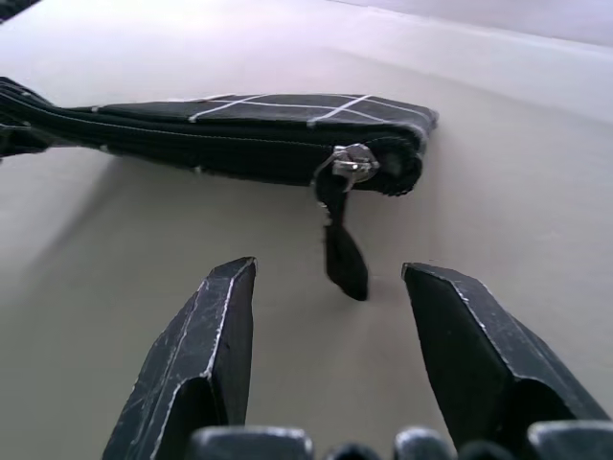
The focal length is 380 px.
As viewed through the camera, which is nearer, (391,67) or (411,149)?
(411,149)

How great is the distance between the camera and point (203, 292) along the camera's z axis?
7.1 centimetres

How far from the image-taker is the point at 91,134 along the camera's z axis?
16.5cm

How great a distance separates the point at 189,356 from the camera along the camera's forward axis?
0.06m

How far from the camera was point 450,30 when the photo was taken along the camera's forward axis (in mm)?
236

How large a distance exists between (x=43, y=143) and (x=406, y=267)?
0.20 m

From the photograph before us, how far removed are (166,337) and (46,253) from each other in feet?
0.65

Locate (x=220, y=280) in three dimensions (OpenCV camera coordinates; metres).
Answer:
(-0.016, 0.010, 0.075)

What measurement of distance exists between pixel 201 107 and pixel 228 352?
10.0 centimetres

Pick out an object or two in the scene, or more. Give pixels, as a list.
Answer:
- black pull strap (343,250)

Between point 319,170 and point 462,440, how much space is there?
6.6 centimetres

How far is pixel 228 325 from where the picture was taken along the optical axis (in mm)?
66

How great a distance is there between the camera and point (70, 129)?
17.0cm

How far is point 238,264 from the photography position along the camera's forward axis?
0.08m

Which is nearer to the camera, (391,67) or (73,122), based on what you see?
(73,122)

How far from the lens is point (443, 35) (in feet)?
0.77

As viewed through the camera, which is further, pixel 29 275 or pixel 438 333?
pixel 29 275

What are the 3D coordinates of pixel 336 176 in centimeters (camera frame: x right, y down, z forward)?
(0.9, -1.4, 9.7)
